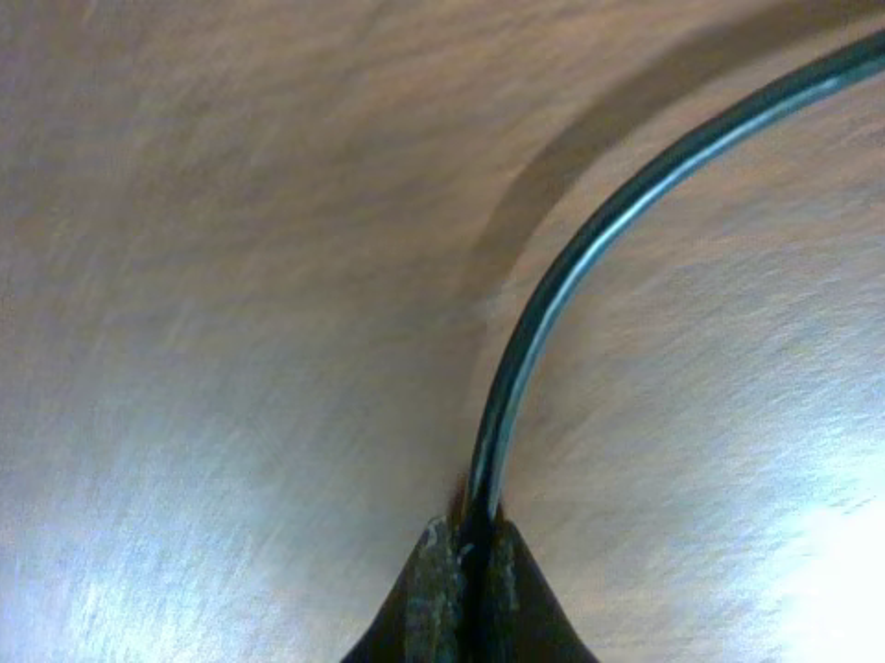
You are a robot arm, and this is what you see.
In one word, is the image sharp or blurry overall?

Blurry

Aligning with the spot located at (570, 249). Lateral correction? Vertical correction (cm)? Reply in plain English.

1.3 centimetres right and 4.5 centimetres up.

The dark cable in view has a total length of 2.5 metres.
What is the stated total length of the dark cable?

2.5 metres

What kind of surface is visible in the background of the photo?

The surface is brown and shiny, with a wood-like grain.

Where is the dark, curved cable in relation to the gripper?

One end of the cable is between the gripper's jaws at the bottom of the view.

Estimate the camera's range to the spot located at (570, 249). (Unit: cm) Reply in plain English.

Somewhere near 8.9 centimetres.

